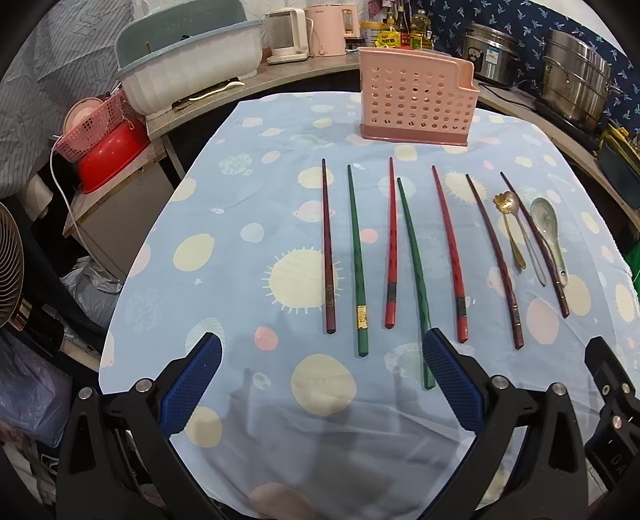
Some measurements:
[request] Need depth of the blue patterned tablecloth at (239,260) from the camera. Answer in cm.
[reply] 23.6 centimeters
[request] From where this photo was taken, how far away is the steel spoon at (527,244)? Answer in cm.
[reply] 21.2 centimeters
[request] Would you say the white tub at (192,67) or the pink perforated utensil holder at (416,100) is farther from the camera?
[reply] The white tub
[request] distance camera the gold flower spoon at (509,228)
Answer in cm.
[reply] 22.8 centimeters
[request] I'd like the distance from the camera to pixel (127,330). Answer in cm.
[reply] 19.0 centimeters
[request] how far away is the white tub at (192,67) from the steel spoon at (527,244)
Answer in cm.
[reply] 74.0 centimeters
